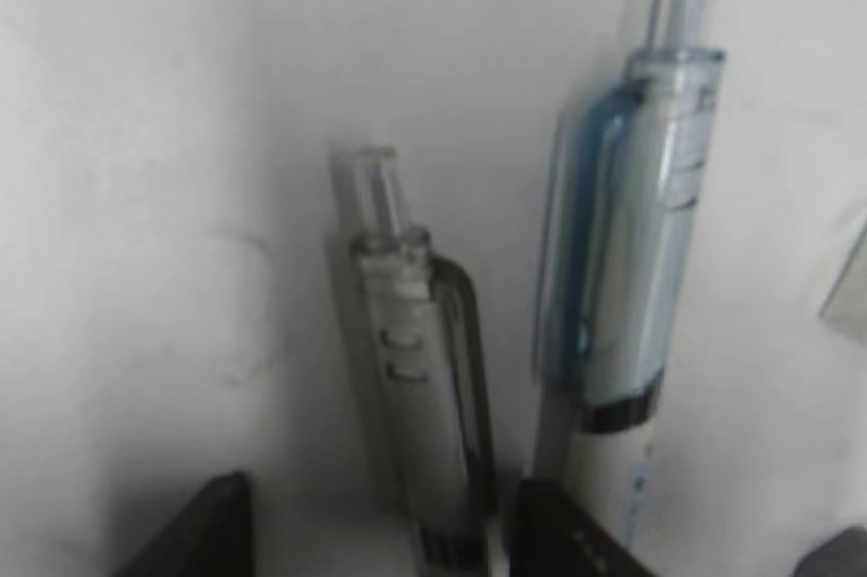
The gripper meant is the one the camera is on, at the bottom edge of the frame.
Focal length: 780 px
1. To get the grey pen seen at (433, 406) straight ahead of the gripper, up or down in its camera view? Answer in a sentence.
To aim directly at the grey pen seen at (433, 406), the end effector must shift, in its own camera frame, up.
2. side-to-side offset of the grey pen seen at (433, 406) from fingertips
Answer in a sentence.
The sideways correction needed to align the end effector with the grey pen seen at (433, 406) is 8 mm right.
